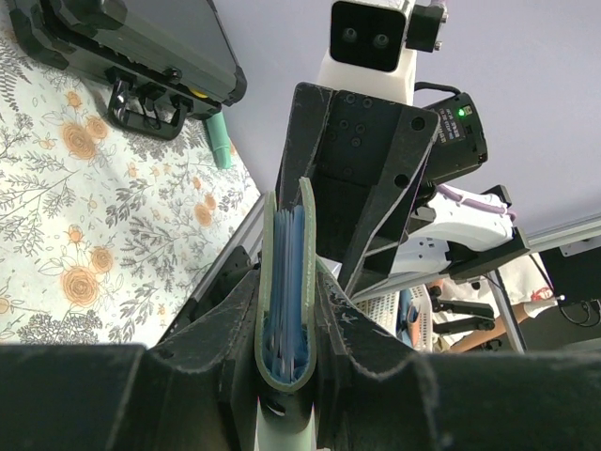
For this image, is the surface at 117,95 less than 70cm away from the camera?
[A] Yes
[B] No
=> [A]
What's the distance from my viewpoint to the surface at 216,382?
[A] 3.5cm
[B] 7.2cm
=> [B]
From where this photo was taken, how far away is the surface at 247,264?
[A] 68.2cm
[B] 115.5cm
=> [A]
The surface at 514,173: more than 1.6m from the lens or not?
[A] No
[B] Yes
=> [A]
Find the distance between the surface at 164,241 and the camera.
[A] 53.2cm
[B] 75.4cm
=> [A]
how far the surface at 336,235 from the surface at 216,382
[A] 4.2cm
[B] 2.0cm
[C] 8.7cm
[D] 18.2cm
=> [D]
